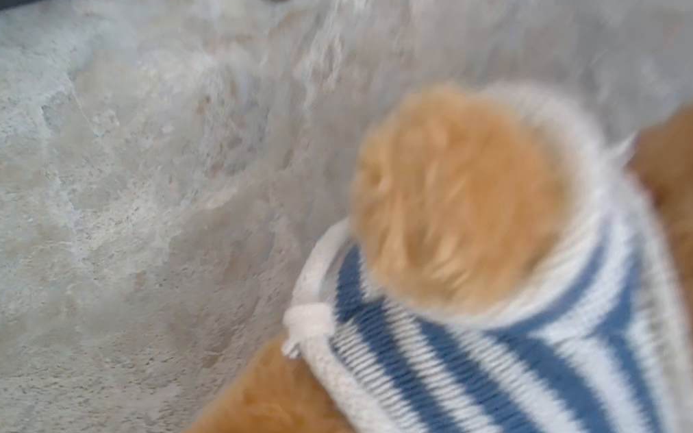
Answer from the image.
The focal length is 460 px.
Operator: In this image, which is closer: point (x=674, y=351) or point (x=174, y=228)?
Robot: point (x=674, y=351)
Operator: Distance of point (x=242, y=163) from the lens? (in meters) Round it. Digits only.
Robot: 0.24
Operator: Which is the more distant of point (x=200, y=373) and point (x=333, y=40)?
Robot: point (x=333, y=40)
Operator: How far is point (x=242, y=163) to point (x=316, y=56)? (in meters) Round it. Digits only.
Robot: 0.07
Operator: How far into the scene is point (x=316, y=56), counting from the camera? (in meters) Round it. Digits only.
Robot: 0.27
